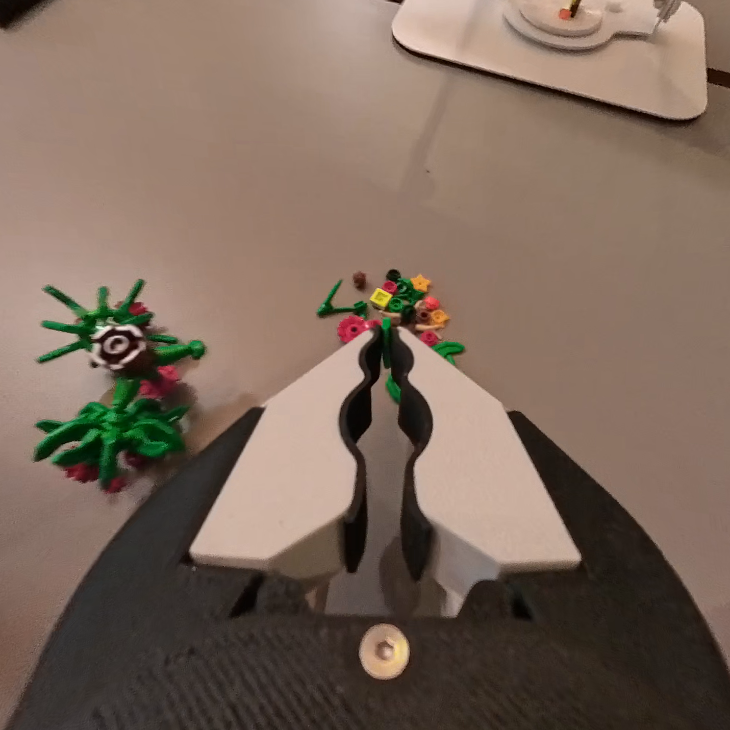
how about the surface at [147, 125], is it farther than 600mm from the camera
Reply YES or NO. NO
From this vantage point, how far off is the surface at [676, 489]? 164mm
What distance separates the surface at [514, 356] from the camera? 189mm
Is the surface at [632, 130] or the surface at [114, 333] the nearer one? The surface at [114, 333]
What distance separates the surface at [216, 515] from the camera? 72mm
I'd like the distance from the camera to the surface at [729, 548]. 155mm
